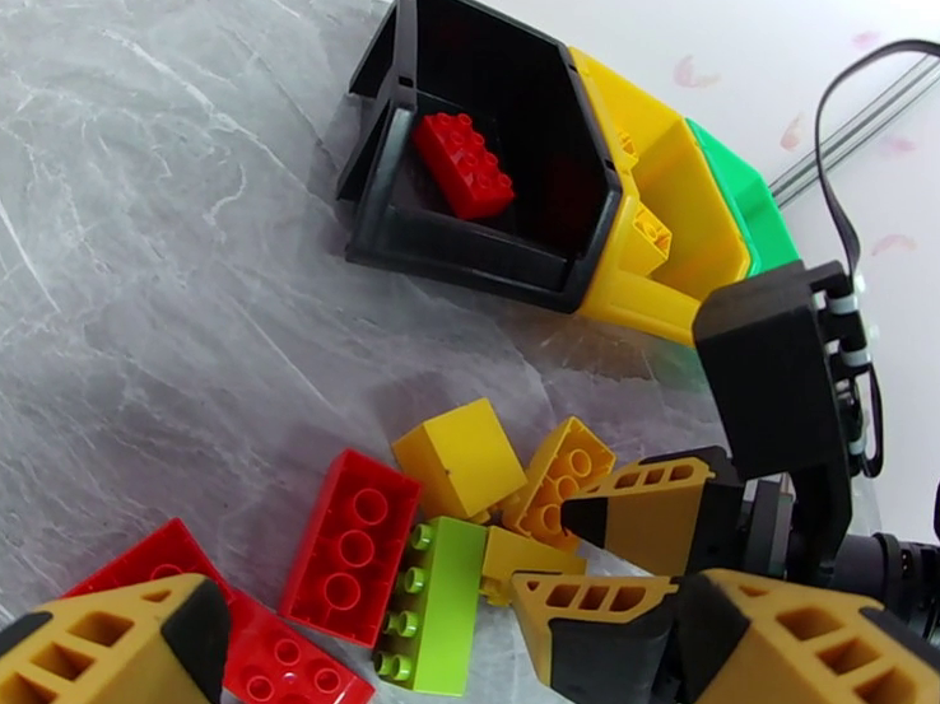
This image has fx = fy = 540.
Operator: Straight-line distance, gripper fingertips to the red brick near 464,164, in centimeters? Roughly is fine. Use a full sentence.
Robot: Measured from the fingertips, the red brick near 464,164 is 24 centimeters away.
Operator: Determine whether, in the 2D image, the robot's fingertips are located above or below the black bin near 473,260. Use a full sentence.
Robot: In the 2D image, the robot's fingertips are below the black bin near 473,260.
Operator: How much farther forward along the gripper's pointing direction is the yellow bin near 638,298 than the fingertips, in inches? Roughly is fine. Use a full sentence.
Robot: The remaining forward travel before the fingers are even with the yellow bin near 638,298 is 8 inches.
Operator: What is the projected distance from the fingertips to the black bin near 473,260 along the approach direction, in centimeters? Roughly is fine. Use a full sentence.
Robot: Looking down the gripper's axis, the fingertips are behind the black bin near 473,260 by 17 centimeters.
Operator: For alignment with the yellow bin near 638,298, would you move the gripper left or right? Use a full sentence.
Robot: With the gripper as reference, the yellow bin near 638,298 sits to the right.
